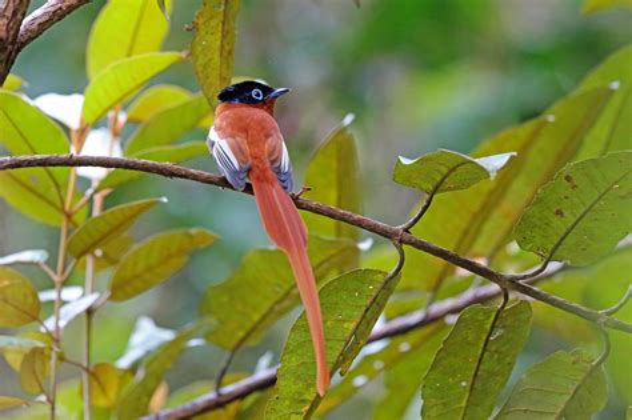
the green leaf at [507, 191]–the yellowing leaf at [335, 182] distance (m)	0.137
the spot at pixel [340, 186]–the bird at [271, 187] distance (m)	0.169
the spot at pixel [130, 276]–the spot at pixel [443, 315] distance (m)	0.252
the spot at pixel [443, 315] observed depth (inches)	50.8
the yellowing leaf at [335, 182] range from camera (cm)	126.5
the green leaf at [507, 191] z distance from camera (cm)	128.1
